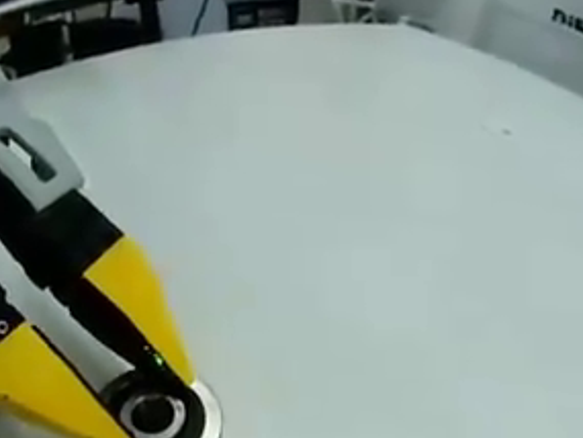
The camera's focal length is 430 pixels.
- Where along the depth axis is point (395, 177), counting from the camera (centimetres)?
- Roughly 29.7 centimetres
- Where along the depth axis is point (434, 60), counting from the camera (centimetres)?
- Roughly 69.1 centimetres
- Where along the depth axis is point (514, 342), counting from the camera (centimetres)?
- Roughly 18.1 centimetres
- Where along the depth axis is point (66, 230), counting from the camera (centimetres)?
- Roughly 11.2 centimetres
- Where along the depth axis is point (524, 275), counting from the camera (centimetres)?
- Roughly 22.5 centimetres
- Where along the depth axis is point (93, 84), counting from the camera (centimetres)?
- Roughly 43.8 centimetres
